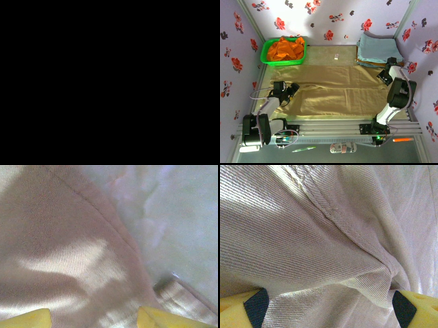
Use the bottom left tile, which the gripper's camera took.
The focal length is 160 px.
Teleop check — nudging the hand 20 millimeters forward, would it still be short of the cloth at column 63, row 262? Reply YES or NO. YES
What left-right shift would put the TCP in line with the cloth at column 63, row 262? left by 1.0 inches
